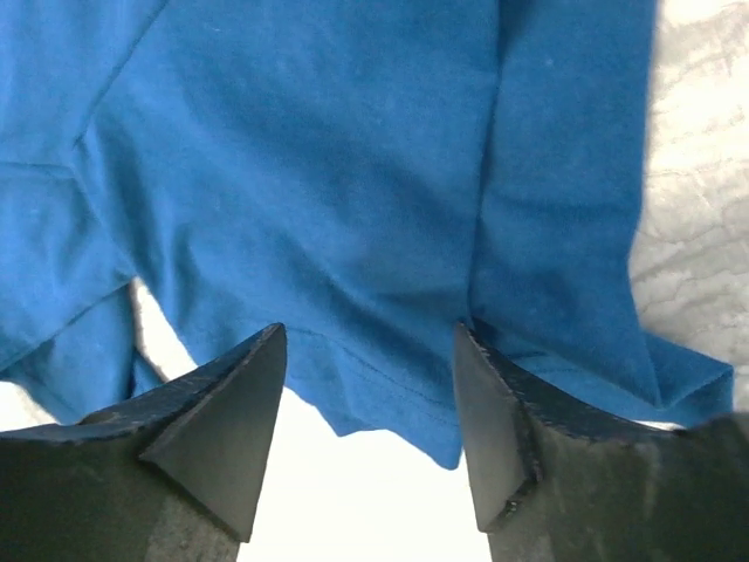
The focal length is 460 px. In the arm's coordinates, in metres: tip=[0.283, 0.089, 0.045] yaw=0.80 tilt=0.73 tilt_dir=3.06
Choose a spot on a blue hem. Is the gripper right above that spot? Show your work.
Blue hem: at (398, 390)
Spot straight below the gripper: (406, 308)
Error right in the picture ~ -0.003 m
Error up in the picture ~ -0.036 m
Picture right, in the arm's axes = (cos(yaw), sin(yaw)) = (cos(0.80), sin(0.80)) = (0.697, 0.717)
Picture up, in the arm's axes = (-sin(yaw), cos(yaw)) = (-0.717, 0.697)
Move = error right * picture right + error up * picture up = -0.003 * (0.697, 0.717) + (-0.036) * (-0.717, 0.697) = (0.024, -0.027) m
Goal = tip + move = (0.283, 0.089) + (0.024, -0.027) = (0.307, 0.062) m
Distance to move = sqrt(0.024**2 + (-0.027)**2) = 0.036 m
Lined up (within 0.02 m)? 0.036 >= 0.02, so no
